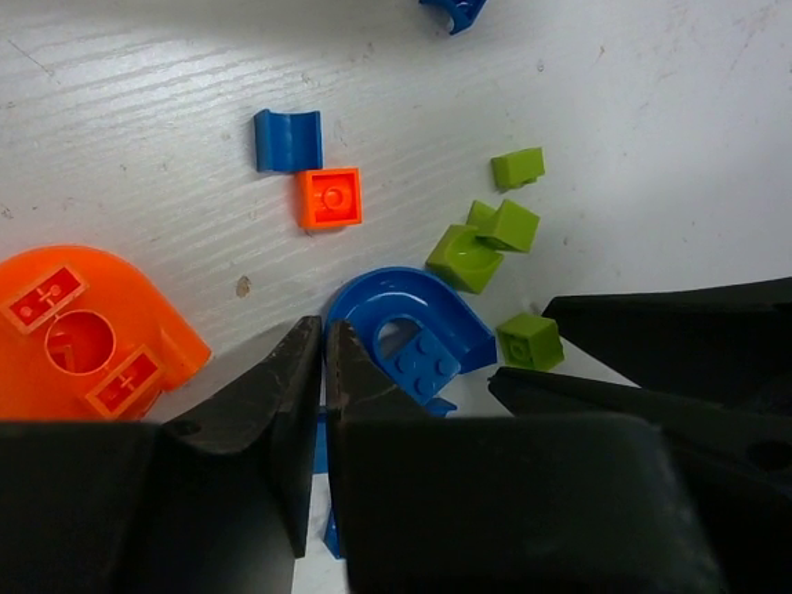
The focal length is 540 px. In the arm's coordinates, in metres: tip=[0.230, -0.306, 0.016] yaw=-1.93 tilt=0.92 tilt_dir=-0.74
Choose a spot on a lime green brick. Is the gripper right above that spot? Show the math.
Lime green brick: at (462, 261)
Going straight down, the gripper lands at: (316, 323)
Gap right in the picture ≈ 0.047 m
Gap up in the picture ≈ 0.018 m
Picture right, in the arm's axes = (cos(yaw), sin(yaw)) = (cos(-1.93), sin(-1.93)) = (-0.352, -0.936)
Picture up, in the arm's axes = (-sin(yaw), cos(yaw)) = (0.936, -0.352)
Move = gap right × picture right + gap up × picture up = 0.047 × (-0.352, -0.936) + 0.018 × (0.936, -0.352) = (0.000, -0.050) m
New position = tip + move = (0.230, -0.306) + (0.000, -0.050) = (0.230, -0.356) m
Distance to move = √(0.000² + (-0.050)²) = 0.050 m
Lined up (within 0.02 m)? 0.050 ≥ 0.02, so no
